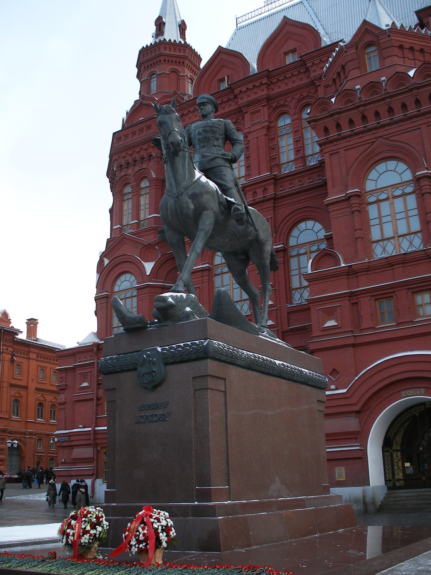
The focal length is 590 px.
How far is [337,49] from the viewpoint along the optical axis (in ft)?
76.6

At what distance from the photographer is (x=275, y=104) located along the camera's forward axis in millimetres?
26269

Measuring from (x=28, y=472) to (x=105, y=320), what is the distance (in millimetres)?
13946

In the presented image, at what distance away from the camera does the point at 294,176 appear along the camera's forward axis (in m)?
24.3

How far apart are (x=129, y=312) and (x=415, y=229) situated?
48.7 ft

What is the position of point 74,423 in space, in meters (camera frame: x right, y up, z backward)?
(-6.55, -6.32, -27.37)

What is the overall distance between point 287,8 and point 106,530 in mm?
31496

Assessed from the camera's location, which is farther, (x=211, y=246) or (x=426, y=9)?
(x=426, y=9)

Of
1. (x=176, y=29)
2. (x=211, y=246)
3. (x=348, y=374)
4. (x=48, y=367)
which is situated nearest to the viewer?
(x=211, y=246)

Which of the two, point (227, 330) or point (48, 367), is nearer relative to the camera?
point (227, 330)

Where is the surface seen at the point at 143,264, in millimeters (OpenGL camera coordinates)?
(-3228, 1020, -26643)

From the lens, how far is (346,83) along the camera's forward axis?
21.7 m

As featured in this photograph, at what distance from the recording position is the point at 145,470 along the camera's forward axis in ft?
18.5

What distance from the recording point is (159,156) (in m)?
28.7

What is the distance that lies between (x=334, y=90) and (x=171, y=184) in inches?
740

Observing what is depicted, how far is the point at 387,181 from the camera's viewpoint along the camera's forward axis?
19861mm

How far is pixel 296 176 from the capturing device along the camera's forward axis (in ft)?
79.6

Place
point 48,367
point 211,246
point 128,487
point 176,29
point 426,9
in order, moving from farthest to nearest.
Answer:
point 48,367 → point 176,29 → point 426,9 → point 211,246 → point 128,487

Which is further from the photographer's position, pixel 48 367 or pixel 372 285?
pixel 48 367

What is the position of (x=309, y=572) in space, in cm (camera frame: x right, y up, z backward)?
(64, -194, -403)

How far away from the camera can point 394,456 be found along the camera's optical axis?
1882 cm

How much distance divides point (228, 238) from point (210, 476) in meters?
3.34

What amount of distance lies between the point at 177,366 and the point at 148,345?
18.8 inches
